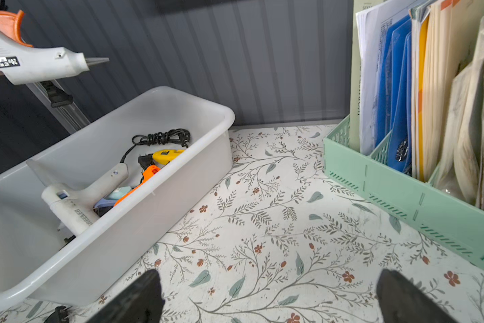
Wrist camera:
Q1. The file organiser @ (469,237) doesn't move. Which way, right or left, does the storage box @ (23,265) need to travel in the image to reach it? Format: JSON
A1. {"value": "right"}

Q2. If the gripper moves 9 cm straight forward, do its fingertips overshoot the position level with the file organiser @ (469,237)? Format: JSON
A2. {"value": false}

